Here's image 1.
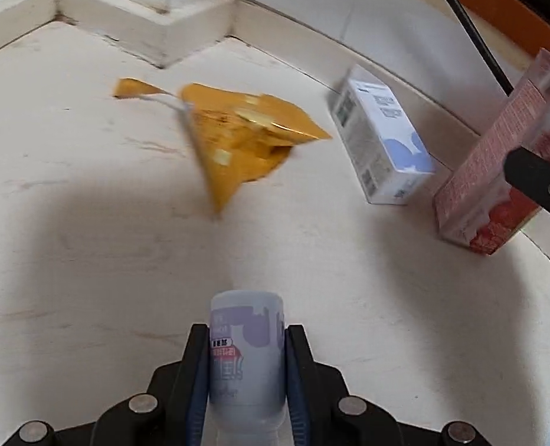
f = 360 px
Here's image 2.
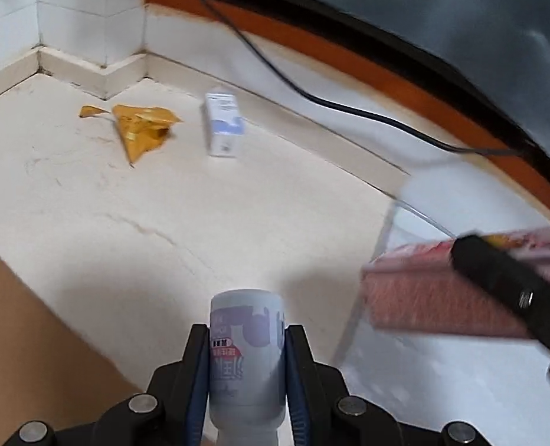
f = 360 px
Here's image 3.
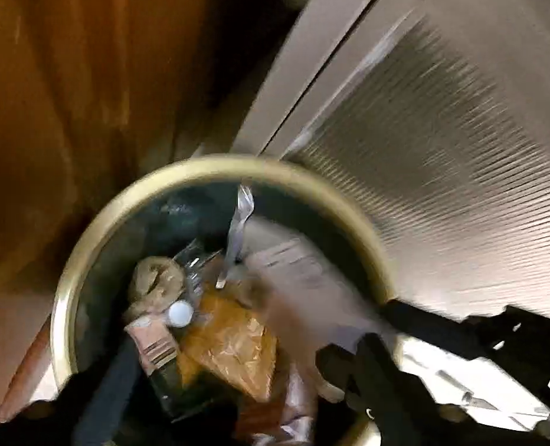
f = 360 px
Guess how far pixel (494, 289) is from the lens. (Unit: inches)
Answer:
8.2 inches
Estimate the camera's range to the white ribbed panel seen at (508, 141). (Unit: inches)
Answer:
4.6 inches
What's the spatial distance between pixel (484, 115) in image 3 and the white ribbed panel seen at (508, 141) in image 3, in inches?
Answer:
0.6 inches
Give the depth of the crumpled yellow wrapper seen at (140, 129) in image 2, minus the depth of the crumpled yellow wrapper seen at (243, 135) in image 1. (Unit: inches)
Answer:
7.4 inches
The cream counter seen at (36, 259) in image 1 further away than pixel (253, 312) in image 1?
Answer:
Yes
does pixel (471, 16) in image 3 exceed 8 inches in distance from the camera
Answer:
No
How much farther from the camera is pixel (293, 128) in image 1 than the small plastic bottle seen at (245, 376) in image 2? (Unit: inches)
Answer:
3.4 inches
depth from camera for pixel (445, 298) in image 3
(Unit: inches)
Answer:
10.0 inches
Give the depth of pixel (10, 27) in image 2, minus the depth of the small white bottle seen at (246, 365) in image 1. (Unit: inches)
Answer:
10.3 inches
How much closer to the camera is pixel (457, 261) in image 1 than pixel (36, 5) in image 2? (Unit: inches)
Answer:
6.2 inches
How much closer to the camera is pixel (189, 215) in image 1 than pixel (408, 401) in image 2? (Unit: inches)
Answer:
3.9 inches
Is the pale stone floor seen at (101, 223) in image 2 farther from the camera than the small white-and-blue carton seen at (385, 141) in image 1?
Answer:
Yes
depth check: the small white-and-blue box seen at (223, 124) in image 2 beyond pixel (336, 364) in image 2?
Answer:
Yes
